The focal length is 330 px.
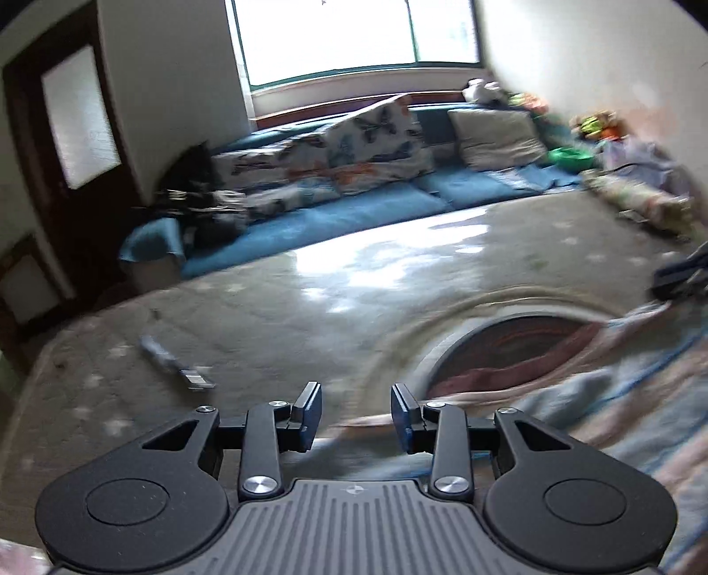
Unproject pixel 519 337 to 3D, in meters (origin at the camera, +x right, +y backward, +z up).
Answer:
(0.138, -0.251, -0.024)

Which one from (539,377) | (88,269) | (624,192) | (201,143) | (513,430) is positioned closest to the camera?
(513,430)

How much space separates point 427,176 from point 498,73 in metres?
1.688

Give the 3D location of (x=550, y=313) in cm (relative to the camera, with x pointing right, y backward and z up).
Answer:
(18.0, -26.4, -0.4)

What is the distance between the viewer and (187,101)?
4.581 ft

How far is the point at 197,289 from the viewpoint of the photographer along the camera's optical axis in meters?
0.391

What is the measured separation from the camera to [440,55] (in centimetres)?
215.7

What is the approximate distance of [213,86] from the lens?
4.598 ft

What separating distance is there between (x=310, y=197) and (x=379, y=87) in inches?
56.24

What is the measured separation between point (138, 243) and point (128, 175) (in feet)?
3.055

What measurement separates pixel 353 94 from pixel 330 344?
2.508 meters

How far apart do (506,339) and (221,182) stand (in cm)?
167.0

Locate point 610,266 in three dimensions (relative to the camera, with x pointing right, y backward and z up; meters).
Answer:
(0.305, -0.302, 0.051)

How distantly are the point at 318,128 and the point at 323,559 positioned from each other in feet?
6.230

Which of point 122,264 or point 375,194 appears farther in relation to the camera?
point 375,194

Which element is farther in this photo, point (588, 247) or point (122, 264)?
point (122, 264)

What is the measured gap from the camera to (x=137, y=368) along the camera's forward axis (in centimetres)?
28.6

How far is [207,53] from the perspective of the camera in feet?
4.151

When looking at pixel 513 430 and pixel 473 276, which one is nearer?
pixel 513 430

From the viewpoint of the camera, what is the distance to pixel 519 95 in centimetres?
183.6

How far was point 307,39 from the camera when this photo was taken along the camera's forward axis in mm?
1897

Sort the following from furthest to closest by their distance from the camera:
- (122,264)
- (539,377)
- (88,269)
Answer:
1. (88,269)
2. (122,264)
3. (539,377)

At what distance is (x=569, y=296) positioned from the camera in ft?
0.904
